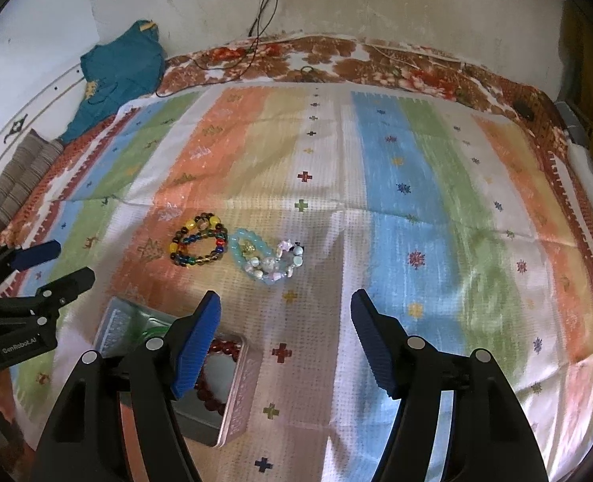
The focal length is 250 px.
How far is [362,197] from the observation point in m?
0.31

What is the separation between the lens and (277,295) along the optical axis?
0.24m

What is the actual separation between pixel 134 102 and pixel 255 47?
460 mm

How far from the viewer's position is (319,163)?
0.34m

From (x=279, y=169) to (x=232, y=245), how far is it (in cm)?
13.3

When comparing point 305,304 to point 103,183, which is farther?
point 103,183

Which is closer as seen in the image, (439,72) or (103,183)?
(103,183)

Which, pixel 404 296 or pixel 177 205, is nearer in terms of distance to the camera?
pixel 404 296

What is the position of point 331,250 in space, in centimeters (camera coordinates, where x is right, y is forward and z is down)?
(3.8, 26.7, 1.0)

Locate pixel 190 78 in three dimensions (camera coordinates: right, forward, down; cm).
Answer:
(-33.9, 60.9, -52.4)

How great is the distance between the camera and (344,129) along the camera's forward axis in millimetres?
395

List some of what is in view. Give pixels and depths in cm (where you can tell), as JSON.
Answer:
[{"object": "multicoloured bead bracelet", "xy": [199, 245]}, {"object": "dark red bead bracelet", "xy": [220, 349]}, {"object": "silver tin", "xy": [233, 409], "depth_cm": 13.5}]

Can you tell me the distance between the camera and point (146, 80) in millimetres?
589

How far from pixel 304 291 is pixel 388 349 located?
174 millimetres

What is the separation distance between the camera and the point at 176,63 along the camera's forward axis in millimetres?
662

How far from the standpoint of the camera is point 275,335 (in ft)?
0.73

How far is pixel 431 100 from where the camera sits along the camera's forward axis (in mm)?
488

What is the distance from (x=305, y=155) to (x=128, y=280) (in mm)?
307
